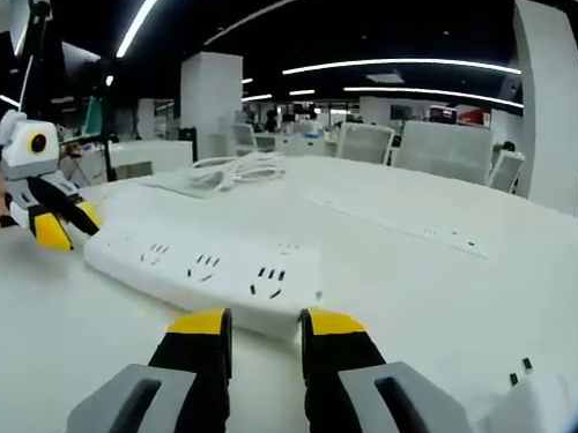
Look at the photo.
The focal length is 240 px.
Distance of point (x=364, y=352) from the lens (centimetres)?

about 7.4 cm

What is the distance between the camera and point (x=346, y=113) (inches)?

about 188.7 in

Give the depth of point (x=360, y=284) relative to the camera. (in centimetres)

about 19.2 cm

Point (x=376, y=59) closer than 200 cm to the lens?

nope

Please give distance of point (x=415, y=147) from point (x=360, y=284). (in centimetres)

about 98.0 cm

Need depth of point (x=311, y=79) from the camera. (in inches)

about 183.3 in

